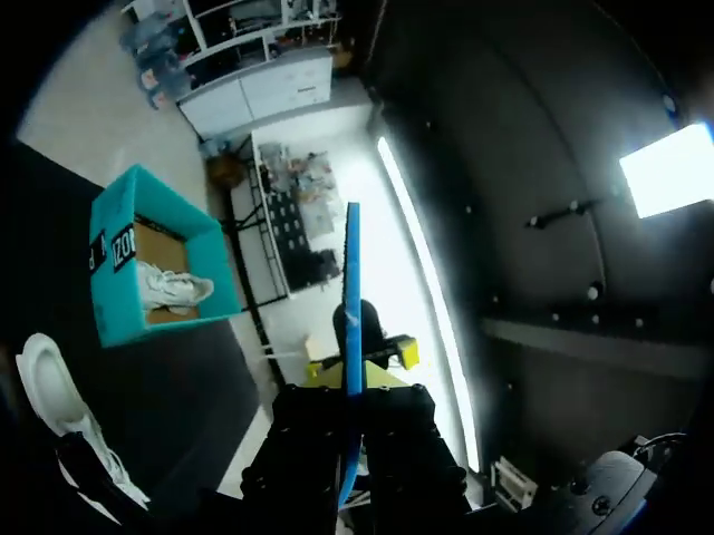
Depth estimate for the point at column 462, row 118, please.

About 2.24 meters

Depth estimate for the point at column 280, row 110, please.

About 2.53 meters

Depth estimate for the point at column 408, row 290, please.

About 3.24 meters

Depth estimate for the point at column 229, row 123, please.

About 2.30 meters

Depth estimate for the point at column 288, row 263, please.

About 2.75 meters

